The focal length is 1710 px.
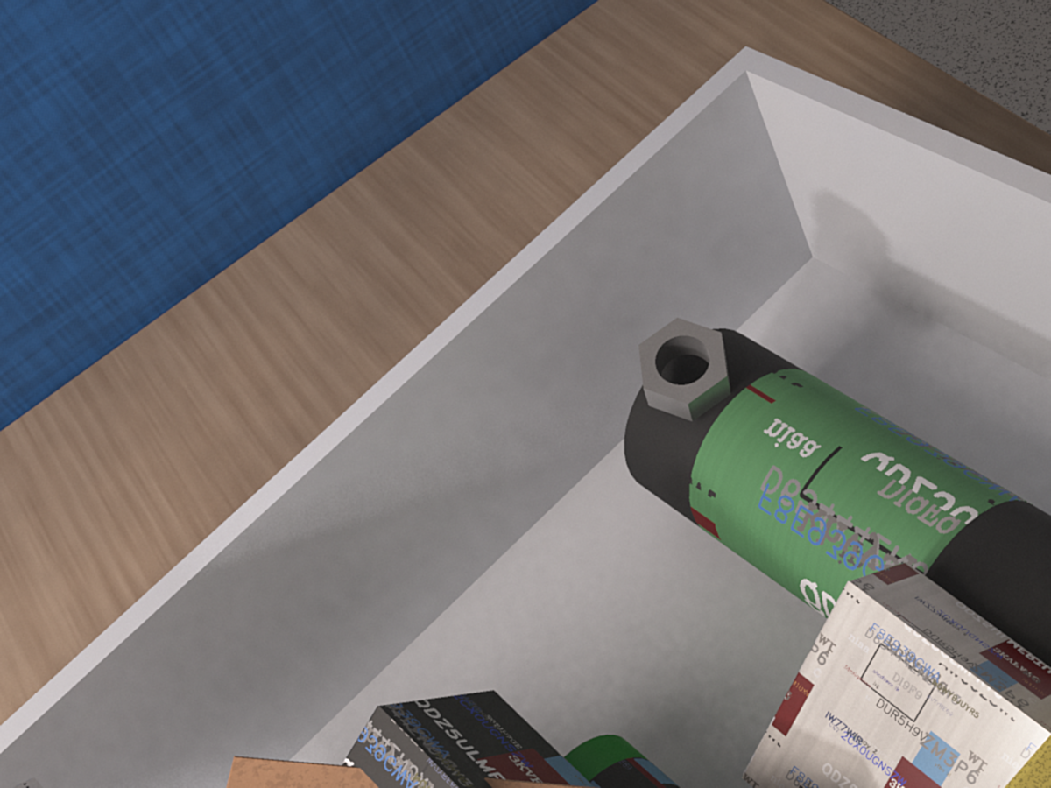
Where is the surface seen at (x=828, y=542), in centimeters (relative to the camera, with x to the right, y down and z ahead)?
(10.9, 5.3, 61.4)

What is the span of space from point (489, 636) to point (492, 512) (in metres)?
0.053

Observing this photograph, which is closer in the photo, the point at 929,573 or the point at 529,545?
the point at 929,573

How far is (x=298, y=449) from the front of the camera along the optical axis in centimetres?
84.6

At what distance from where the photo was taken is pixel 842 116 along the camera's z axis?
2.227 ft

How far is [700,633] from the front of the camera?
0.691 meters

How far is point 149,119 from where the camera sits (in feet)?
2.933

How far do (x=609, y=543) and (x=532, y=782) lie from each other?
0.202m

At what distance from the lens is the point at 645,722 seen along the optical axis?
2.212ft

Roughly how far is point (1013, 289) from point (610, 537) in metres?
0.197

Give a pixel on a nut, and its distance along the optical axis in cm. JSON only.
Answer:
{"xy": [673, 347], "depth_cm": 66.5}

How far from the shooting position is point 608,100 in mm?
927

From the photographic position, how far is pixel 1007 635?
56.1cm

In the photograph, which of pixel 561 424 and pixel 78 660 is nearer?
pixel 78 660

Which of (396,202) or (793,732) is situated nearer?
(793,732)

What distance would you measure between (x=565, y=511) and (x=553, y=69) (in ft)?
1.025

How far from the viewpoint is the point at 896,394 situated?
72.9 centimetres

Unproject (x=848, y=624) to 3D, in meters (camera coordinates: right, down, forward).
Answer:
(0.103, 0.074, 0.546)
